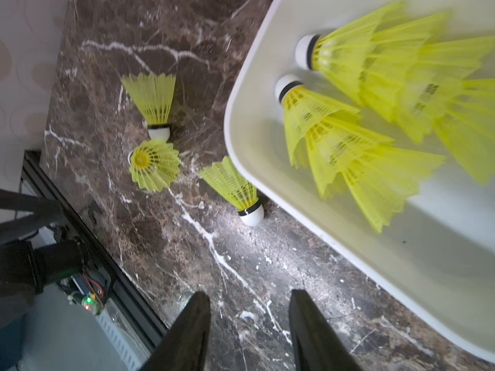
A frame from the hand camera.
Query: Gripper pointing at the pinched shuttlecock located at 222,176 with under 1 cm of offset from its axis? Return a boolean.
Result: False
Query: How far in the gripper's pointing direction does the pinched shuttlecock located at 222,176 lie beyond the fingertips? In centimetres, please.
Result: 11.8
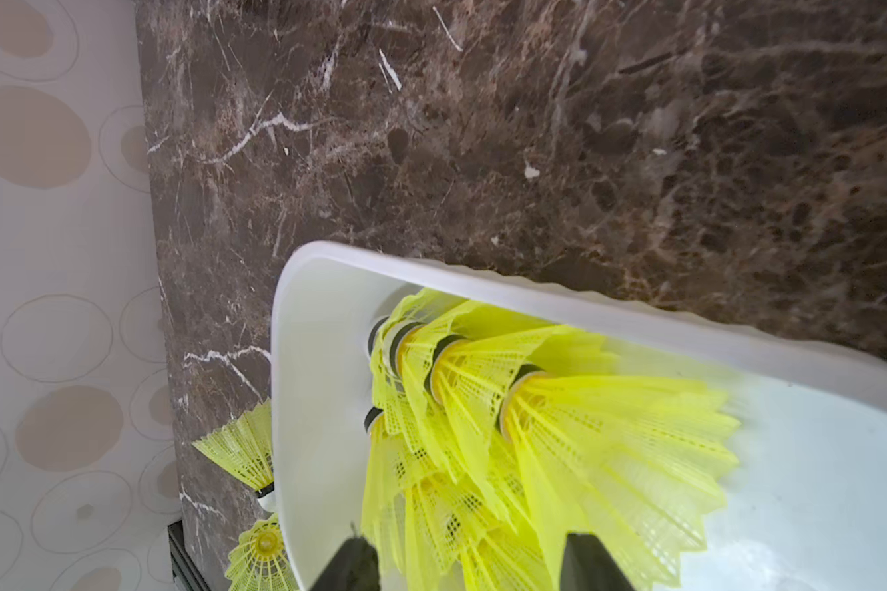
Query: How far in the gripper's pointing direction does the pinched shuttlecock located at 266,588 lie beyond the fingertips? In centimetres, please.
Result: 14.5
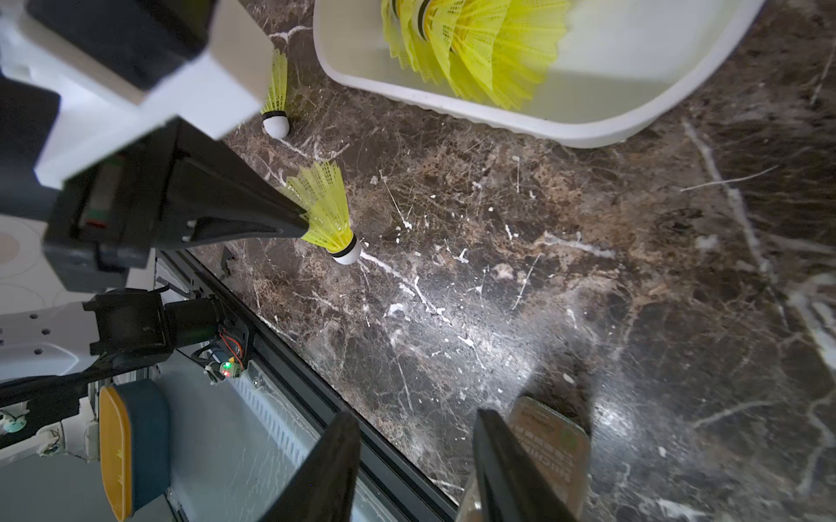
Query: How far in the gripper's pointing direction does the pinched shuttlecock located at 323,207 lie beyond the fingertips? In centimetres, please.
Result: 14.0
